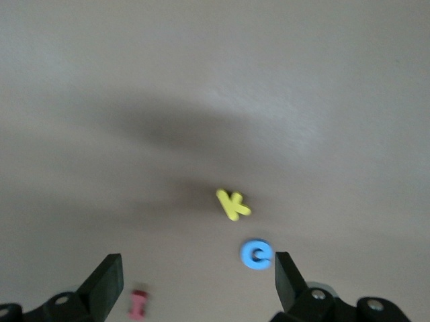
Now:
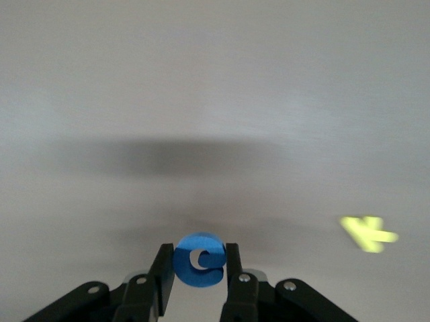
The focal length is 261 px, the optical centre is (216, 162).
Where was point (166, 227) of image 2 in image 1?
[94, 175]
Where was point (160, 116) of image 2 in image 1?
[102, 86]
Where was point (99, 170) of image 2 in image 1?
[47, 120]
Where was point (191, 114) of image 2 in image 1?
[127, 90]
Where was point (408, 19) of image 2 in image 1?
[309, 51]
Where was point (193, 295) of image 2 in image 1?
[108, 232]
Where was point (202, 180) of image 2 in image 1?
[128, 145]
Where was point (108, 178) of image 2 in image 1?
[53, 128]
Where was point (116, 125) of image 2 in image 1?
[66, 85]
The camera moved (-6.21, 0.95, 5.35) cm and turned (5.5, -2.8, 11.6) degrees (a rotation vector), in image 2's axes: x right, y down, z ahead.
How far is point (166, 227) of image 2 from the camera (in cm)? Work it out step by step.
Match in image 1: (94, 175)
Lens distortion: small
With the camera's turn undone = (94, 175) rotated by (-5.5, 2.8, -11.6) degrees = (115, 223)
Shift in x = 115 - 166 = -51 px
Pixels from centre = 115 - 216 = -101 px
Depth = (focal length * move right - pixels from centre * move ahead) / shift = (261 * (-6.21) - (-101) * 5.35) / (-51) = (-1620.81 - (-540.35)) / (-51) = -1080.46 / (-51) = 21.2 cm
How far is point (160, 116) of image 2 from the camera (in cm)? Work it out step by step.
Match in image 1: (102, 86)
Lens distortion: small
With the camera's turn undone = (102, 86) rotated by (-5.5, 2.8, -11.6) degrees = (109, 136)
Shift in x = 109 - 160 = -51 px
Pixels from centre = 109 - 216 = -107 px
Depth = (focal length * move right - pixels from centre * move ahead) / shift = (261 * (-6.21) - (-107) * 5.35) / (-51) = (-1620.81 - (-572.45)) / (-51) = -1048.36 / (-51) = 20.6 cm
